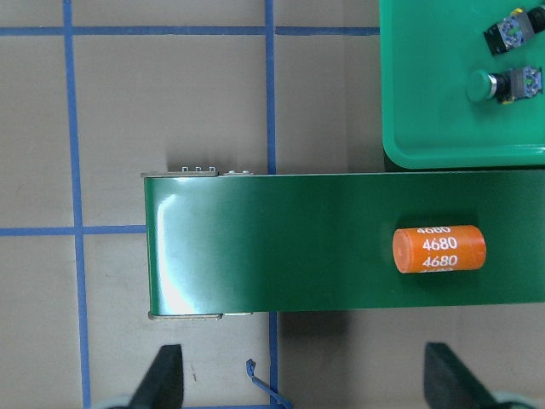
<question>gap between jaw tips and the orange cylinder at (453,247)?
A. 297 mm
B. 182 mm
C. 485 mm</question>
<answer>A</answer>
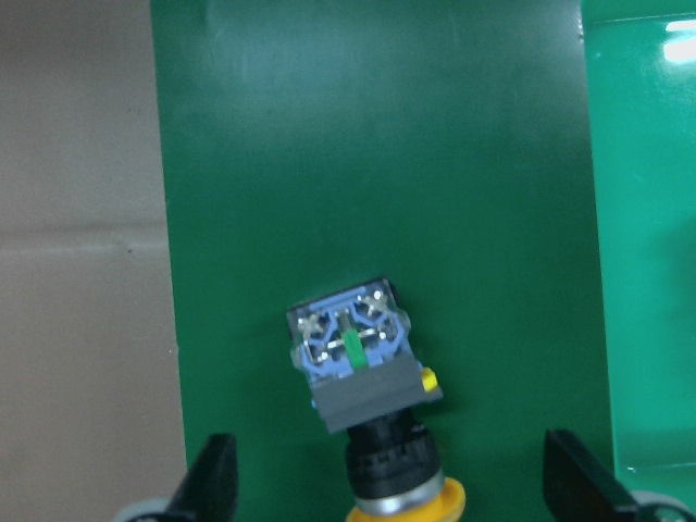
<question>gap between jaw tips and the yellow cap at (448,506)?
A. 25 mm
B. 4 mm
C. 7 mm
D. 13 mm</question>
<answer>A</answer>
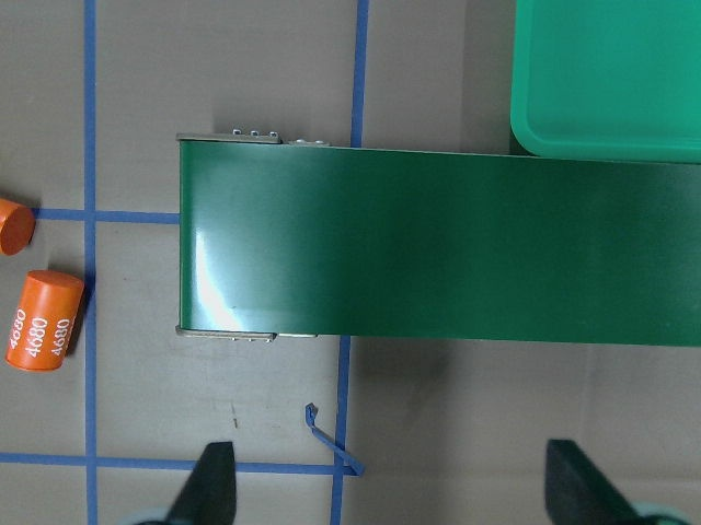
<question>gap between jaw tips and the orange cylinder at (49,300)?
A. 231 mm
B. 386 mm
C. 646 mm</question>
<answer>B</answer>
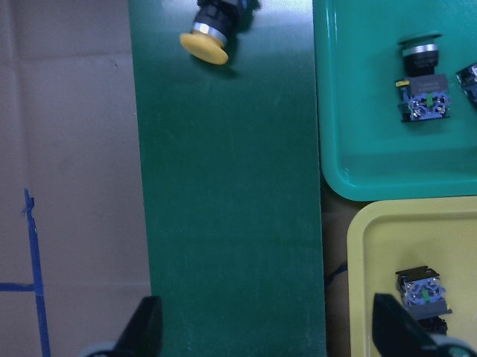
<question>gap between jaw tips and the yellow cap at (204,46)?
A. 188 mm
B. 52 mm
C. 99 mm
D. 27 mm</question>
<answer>A</answer>
